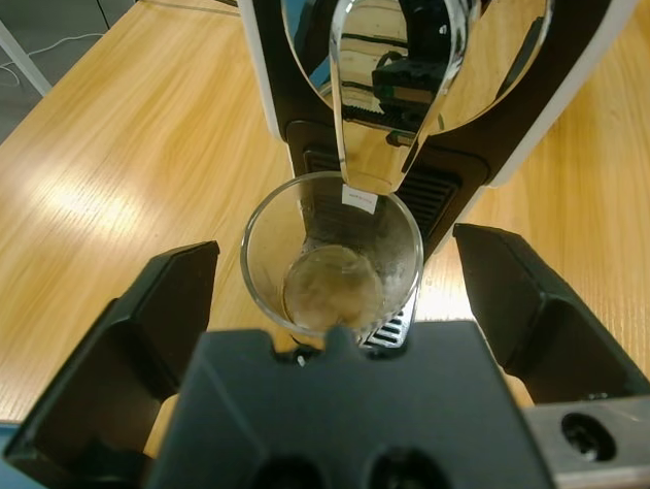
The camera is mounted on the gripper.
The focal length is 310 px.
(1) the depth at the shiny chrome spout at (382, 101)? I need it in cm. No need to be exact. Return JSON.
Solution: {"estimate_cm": 8}
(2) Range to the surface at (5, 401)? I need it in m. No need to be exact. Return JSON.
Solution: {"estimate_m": 0.19}
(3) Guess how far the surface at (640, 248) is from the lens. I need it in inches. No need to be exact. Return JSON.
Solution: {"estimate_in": 9}
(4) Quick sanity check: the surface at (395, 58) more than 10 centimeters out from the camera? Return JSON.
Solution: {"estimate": false}
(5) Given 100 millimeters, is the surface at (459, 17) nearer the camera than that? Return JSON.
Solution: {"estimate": true}
